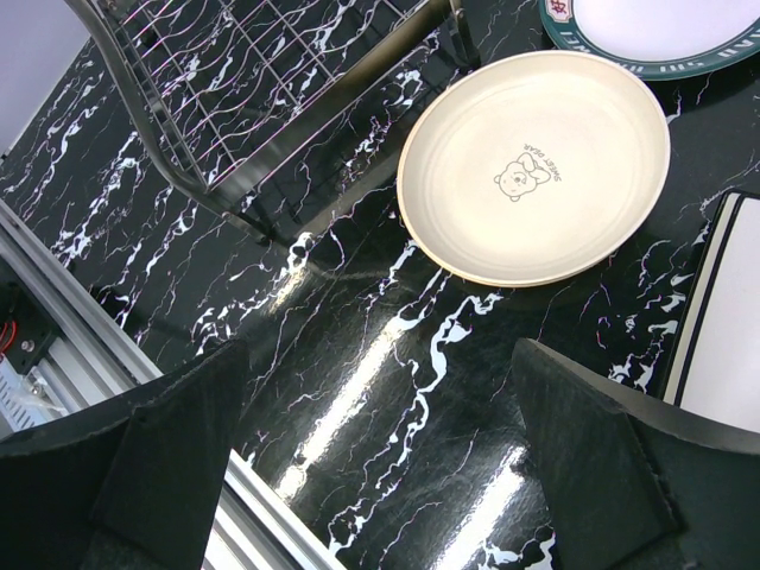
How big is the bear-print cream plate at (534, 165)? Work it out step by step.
True size ≈ 19.8 cm
Edge pixels: (410, 230), (659, 105)
Size in pixels = sqrt((659 - 410)^2 + (230 - 105)^2) = 279 px
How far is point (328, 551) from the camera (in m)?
0.365
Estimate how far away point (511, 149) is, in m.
0.384
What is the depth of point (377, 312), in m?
0.404
